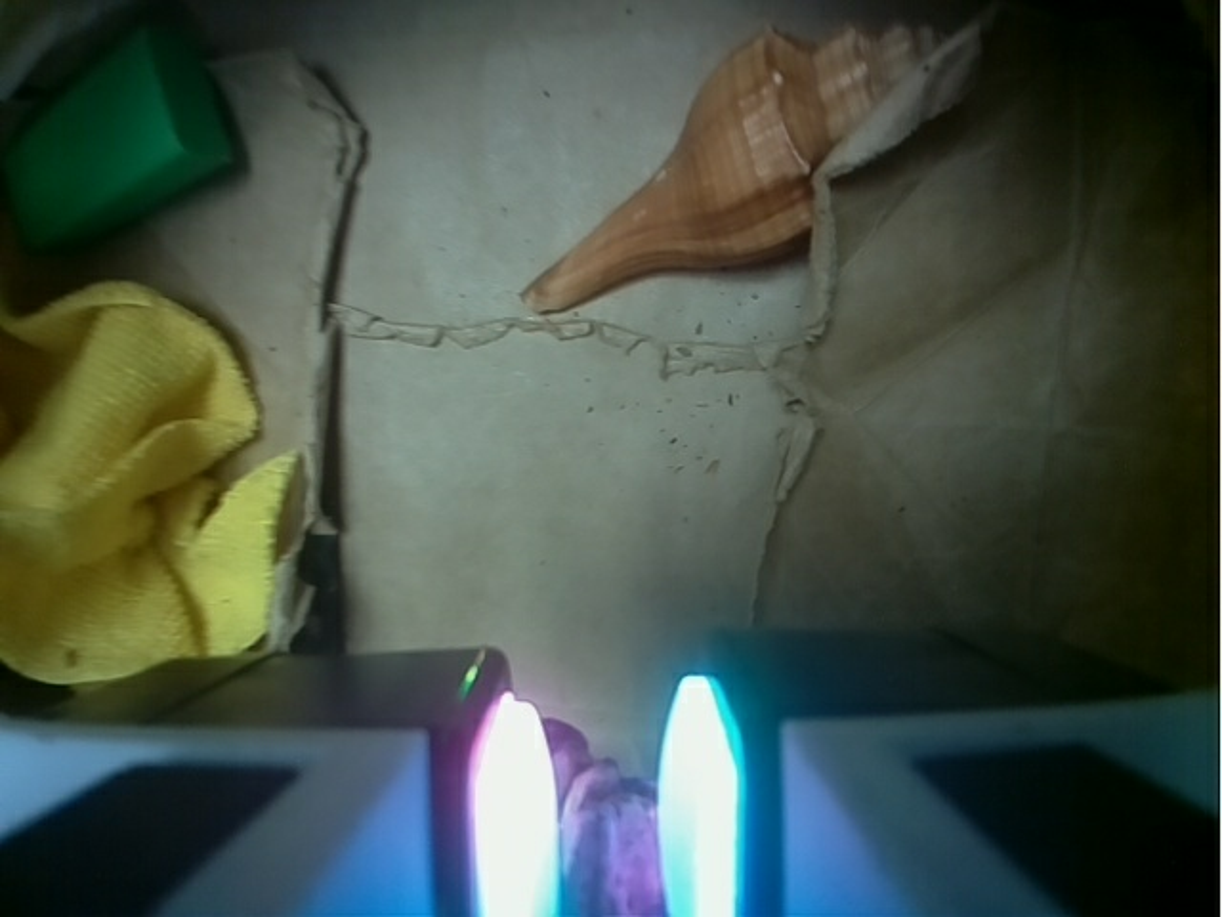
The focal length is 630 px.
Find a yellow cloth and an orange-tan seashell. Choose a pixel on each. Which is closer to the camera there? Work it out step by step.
Yellow cloth: pixel (134, 564), depth ≈ 14.0 cm
Orange-tan seashell: pixel (728, 201), depth ≈ 10.5 cm
Comparison: 10.5 < 14.0
Closer to the camera: orange-tan seashell
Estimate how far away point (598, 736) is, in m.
0.157
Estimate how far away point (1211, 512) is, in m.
0.103
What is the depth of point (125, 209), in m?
0.140
